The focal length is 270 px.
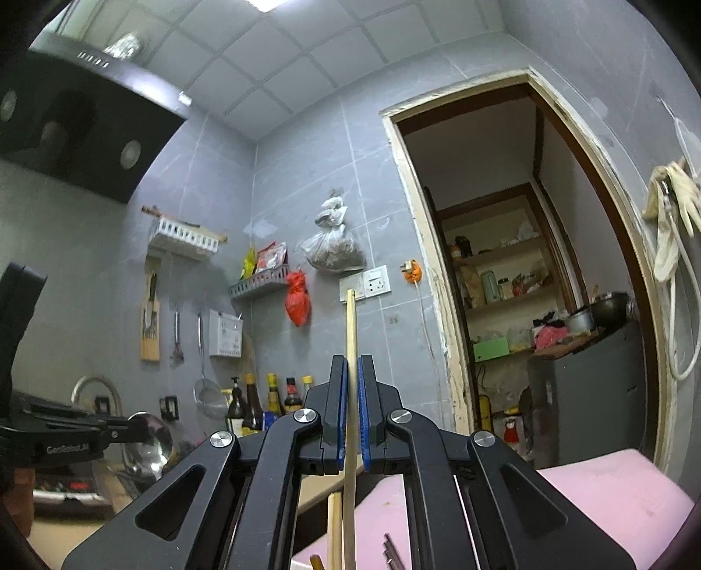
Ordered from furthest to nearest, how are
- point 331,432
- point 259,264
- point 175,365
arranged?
point 259,264
point 175,365
point 331,432

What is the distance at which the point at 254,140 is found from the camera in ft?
4.544

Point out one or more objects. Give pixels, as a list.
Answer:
- chopstick [350,351]

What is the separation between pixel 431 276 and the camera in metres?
0.763

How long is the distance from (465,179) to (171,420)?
2.270 m

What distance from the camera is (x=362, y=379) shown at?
10.2 centimetres

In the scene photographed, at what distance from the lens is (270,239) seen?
1131mm

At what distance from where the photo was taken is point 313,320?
0.929m

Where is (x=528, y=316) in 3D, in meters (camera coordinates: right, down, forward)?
(1.322, 0.175, 1.654)

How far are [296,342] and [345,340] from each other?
201 millimetres

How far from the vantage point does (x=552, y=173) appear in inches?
47.76

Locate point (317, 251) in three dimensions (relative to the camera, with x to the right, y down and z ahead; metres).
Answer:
(-0.097, -0.134, 0.855)

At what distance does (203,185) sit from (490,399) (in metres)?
2.163

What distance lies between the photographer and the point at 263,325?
1047mm

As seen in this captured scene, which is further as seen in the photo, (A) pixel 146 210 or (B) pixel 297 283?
(B) pixel 297 283

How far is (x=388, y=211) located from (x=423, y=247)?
7.10 inches

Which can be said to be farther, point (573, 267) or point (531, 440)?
point (573, 267)

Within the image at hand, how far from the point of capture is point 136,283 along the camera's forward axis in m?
0.678
